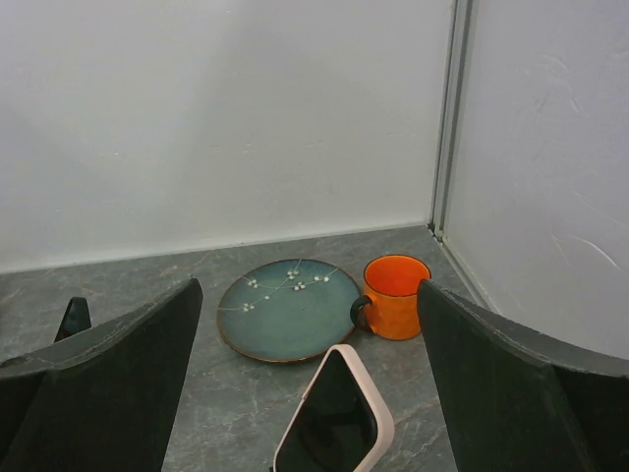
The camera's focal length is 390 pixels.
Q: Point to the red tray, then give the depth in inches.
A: This image doesn't seem to have a red tray in it.
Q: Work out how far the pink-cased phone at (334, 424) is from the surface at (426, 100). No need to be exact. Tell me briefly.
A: The distance is about 23 in.
